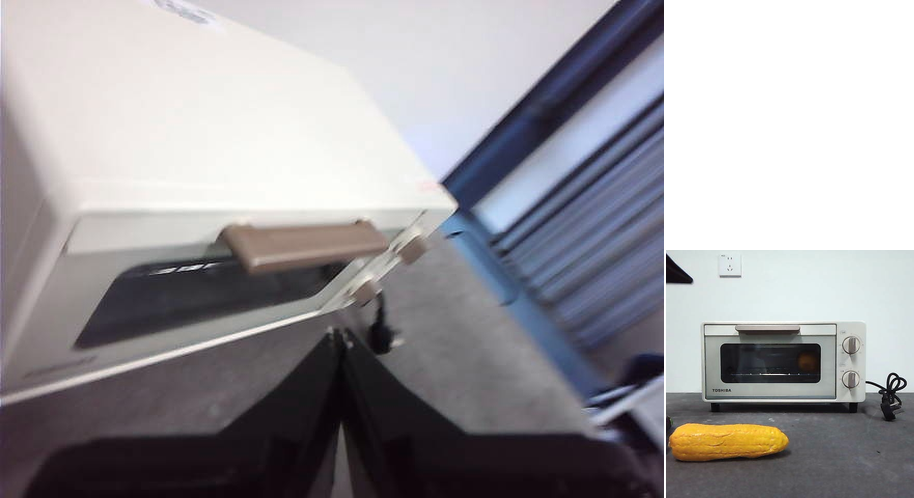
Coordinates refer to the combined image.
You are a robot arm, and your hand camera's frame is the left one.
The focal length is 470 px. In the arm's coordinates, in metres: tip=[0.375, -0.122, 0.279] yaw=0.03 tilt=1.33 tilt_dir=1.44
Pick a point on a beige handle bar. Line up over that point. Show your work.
Beige handle bar: pixel (304, 245)
Where the gripper would land: (237, 469)
Offset right in the image ≈ 0.019 m
Offset up in the image ≈ 0.145 m
Image right, in the arm's axes = (cos(yaw), sin(yaw)) = (cos(0.03), sin(0.03)) = (1.000, 0.030)
Image up, in the arm's axes = (-sin(yaw), cos(yaw)) = (-0.030, 1.000)
Move = offset right × image right + offset up × image up = 0.019 × (1.000, 0.030) + 0.145 × (-0.030, 1.000) = (0.015, 0.146) m
New position = tip + move = (0.375, -0.122) + (0.015, 0.146) = (0.390, 0.024) m
Length of the move = √(0.015² + 0.146²) = 0.147 m
Lined up to begin with (within 0.02 m)? 0.147 ≥ 0.02, so no
